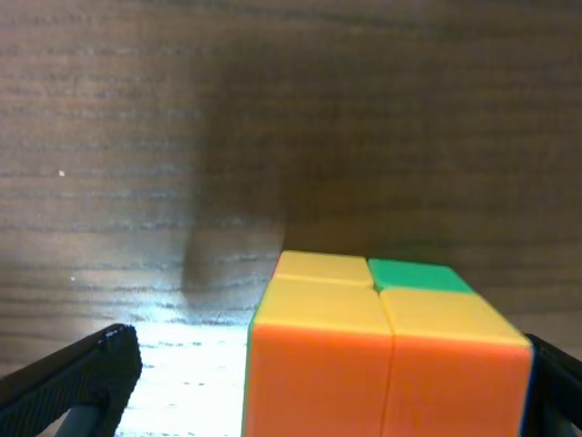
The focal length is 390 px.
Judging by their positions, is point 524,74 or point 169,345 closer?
point 524,74

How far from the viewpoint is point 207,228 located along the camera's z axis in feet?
0.386

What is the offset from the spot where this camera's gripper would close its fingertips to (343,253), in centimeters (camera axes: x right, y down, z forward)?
(0.9, -2.4, 2.1)

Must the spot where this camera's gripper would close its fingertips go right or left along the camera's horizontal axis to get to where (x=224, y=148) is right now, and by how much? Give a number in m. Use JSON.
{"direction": "left", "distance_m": 0.026}

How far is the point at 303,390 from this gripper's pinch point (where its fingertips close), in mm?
27

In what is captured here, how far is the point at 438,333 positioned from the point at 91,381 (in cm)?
6.9

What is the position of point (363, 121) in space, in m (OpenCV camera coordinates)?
(0.020, -0.027, 0.109)

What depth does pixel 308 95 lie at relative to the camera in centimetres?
10.9

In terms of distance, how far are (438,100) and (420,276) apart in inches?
1.93

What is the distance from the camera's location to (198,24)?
4.30 inches

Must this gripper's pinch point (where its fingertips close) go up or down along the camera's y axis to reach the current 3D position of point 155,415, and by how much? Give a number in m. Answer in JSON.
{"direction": "down", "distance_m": 0.028}

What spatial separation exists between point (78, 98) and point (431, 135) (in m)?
0.100

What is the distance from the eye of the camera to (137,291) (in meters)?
0.122

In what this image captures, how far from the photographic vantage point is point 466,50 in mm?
104

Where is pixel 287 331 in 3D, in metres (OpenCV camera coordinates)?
(0.000, 0.019, 0.067)

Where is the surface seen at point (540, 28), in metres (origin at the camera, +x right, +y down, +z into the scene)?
(0.068, -0.052, 0.102)

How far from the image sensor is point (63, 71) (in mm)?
114

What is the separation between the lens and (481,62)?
104 mm

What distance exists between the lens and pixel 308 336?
0.067m

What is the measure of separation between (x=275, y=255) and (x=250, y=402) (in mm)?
52

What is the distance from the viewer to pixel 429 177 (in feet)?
0.362

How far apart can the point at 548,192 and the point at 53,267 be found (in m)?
0.148

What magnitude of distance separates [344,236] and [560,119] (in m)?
0.069
